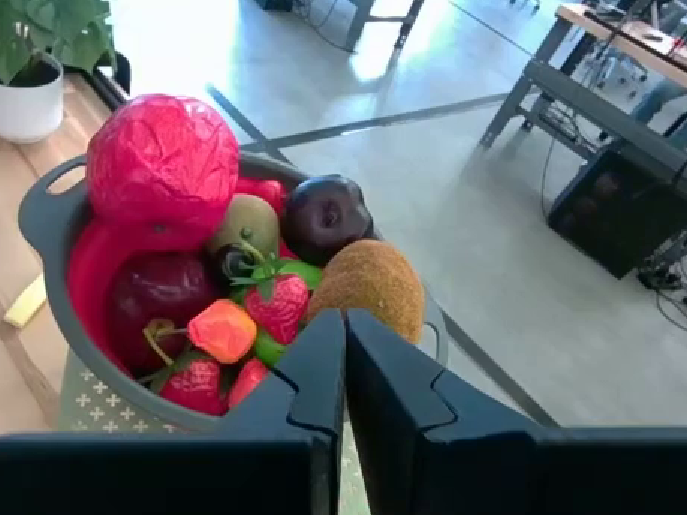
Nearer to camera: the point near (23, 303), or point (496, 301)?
The point near (23, 303).
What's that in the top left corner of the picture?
A green plant in a white pot
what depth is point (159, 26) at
2.77m.
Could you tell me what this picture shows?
A dark gripper is poised over a grey, red-lined container of colorful fruit-like items on a table, with an office-like floor and desk in the background.
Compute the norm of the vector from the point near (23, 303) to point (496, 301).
1.91m.
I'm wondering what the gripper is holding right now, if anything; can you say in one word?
Nothing
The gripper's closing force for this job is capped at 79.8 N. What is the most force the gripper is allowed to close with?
The closing force is capped at 79.8 N.
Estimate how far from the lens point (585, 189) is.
2.49m.
